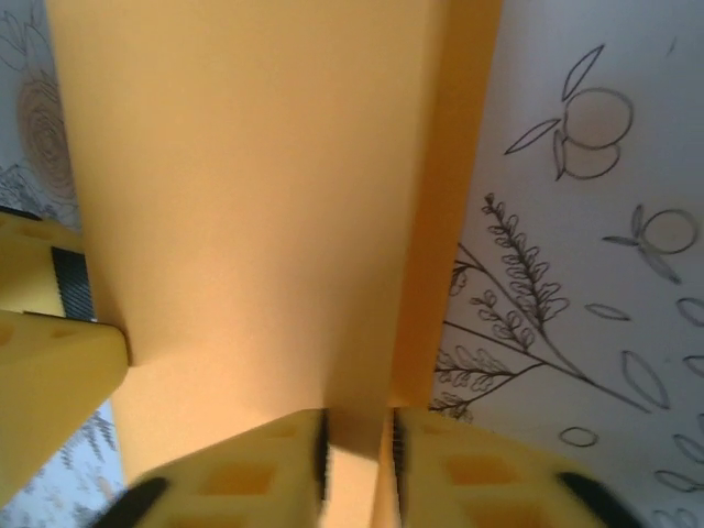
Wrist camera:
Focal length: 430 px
Input: How much distance separates the camera from the spot at (453, 20)? (Unit: cm)
Output: 6.8 centimeters.
Input: Looking at this photo, would you say the spot at (392, 127) is nearer to the camera than the spot at (108, 65)? Return a boolean.
Output: True
Input: Would you say the spot at (636, 267) sits under 4 centimeters away from the camera? Return a boolean.
Output: False
